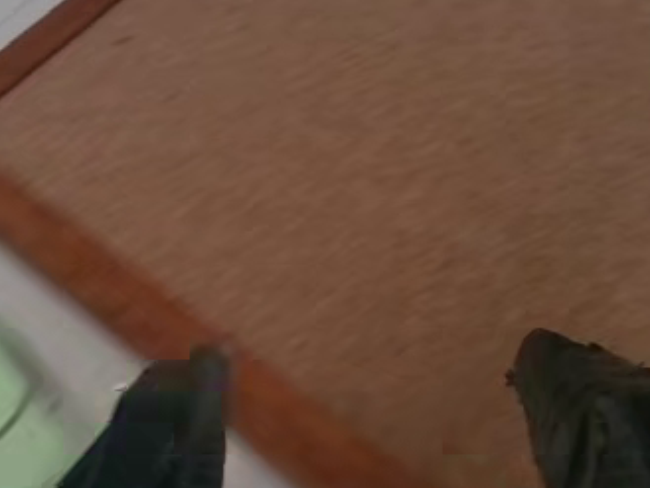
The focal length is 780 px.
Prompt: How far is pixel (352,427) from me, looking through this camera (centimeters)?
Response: I'd estimate 19.4 cm.

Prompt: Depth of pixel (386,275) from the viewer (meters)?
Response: Looks like 0.215 m.

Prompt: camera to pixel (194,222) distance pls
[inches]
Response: 9.1 in, roughly.

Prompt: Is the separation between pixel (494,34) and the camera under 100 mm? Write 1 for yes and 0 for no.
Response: 0

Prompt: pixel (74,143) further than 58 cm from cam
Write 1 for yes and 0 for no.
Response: 0

